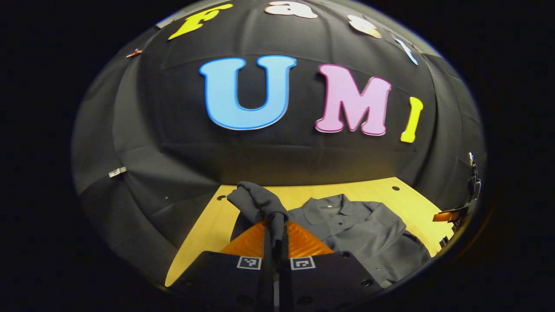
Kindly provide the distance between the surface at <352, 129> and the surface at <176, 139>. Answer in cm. 76.1 centimetres
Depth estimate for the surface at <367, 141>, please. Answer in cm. 52.5 centimetres
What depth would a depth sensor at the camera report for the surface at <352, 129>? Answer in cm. 49.7 centimetres
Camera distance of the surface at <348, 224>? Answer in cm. 40.2 centimetres
